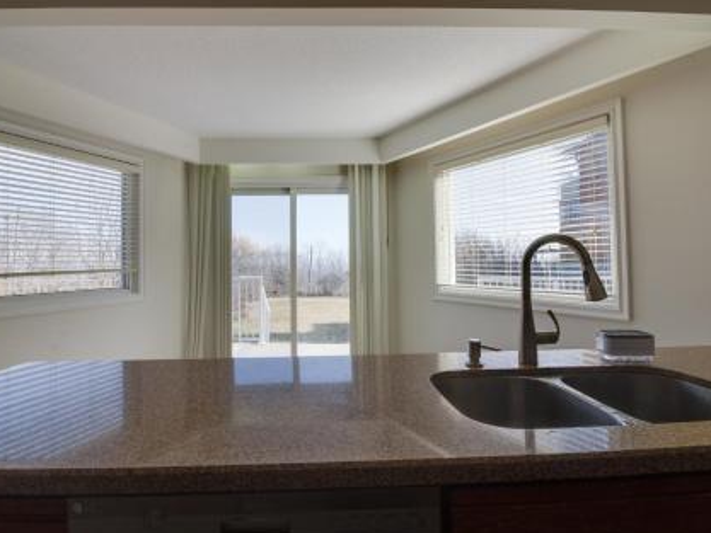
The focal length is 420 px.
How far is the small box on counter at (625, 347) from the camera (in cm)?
131.2
